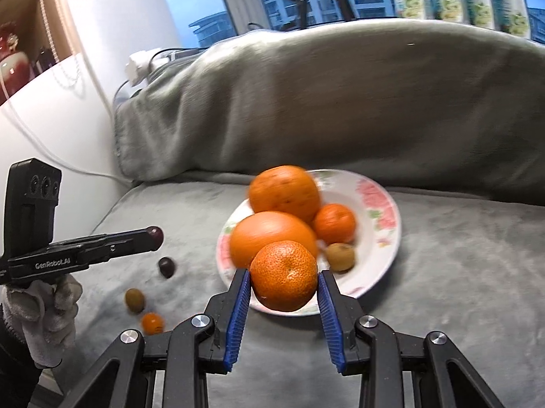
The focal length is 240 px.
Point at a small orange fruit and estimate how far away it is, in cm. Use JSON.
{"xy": [284, 270], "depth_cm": 11.1}
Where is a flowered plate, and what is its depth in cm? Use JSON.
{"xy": [377, 235], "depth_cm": 20.7}
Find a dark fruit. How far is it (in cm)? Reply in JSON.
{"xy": [165, 265], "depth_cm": 26.4}
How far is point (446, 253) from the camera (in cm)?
18.7
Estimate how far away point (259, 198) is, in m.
0.223
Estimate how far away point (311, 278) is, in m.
0.113
